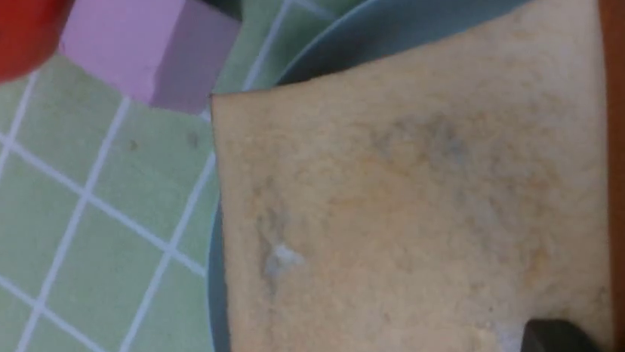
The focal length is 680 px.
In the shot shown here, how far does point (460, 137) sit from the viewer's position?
0.119 metres

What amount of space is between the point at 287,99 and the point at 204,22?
86 millimetres

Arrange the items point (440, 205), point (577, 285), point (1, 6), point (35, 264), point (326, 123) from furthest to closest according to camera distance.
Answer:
point (35, 264) → point (1, 6) → point (326, 123) → point (440, 205) → point (577, 285)

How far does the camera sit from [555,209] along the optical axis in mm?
104

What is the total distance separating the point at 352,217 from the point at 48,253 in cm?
17.3

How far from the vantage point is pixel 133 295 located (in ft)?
0.832

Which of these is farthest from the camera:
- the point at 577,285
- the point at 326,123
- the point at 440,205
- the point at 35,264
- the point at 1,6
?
the point at 35,264

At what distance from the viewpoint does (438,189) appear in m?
0.121

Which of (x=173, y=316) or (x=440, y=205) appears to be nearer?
(x=440, y=205)

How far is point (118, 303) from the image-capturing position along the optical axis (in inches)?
10.08

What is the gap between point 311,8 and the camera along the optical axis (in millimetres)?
233

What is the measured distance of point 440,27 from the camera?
0.685ft

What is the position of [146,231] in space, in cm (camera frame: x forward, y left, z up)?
(25.2, 6.1, -2.0)

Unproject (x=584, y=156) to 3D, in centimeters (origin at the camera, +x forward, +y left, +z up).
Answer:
(10.2, -4.1, 0.3)

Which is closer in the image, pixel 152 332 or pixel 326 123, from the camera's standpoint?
pixel 326 123

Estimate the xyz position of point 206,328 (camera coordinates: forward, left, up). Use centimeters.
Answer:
(24.2, 3.8, -5.4)

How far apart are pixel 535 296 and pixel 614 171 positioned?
0.023 meters

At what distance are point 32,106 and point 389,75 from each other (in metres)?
0.187

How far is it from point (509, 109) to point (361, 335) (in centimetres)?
5.3

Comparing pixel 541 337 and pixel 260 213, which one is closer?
pixel 541 337

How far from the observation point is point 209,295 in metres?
0.227

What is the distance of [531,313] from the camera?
10.6 cm

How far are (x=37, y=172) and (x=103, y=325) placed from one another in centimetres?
6.6
